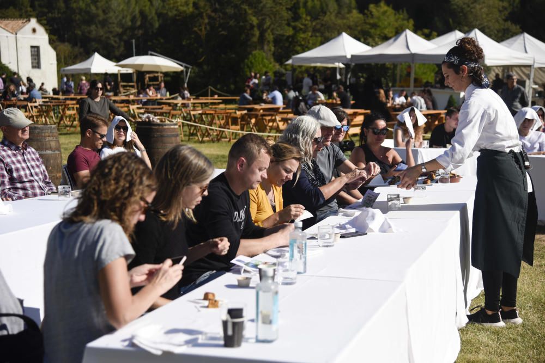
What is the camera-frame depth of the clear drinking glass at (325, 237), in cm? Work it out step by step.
Opposite edges: (326, 225), (326, 247)
Actual size parallel to the image plane ≈ 11.9 cm
Size in pixels = 247 − 225 = 22 px
Focal length ≈ 600 px
Distance from the camera = focal length × actual size / size in pixels = 600 × 11.9 / 22 = 324.5 cm
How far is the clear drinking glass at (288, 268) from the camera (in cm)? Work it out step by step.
Opposite edges: (285, 256), (290, 284)
Actual size parallel to the image plane ≈ 13.0 cm
Size in pixels = √((290 − 285)² + (284 − 256)²) = 28 px
Distance from the camera = focal length × actual size / size in pixels = 600 × 13.0 / 28 = 278.6 cm
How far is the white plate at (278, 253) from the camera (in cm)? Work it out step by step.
Opposite edges: (265, 253), (288, 250)
Actual size parallel to the image plane ≈ 12.6 cm
Size in pixels = √((288 − 265)² + (253 − 250)²) = 23 px
Distance from the camera = focal length × actual size / size in pixels = 600 × 12.6 / 23 = 328.7 cm
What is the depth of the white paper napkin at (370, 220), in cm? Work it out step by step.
Opposite edges: (339, 226), (394, 226)
Actual size parallel to the image plane ≈ 33.3 cm
Size in pixels = 394 − 339 = 55 px
Distance from the camera = focal length × actual size / size in pixels = 600 × 33.3 / 55 = 363.3 cm
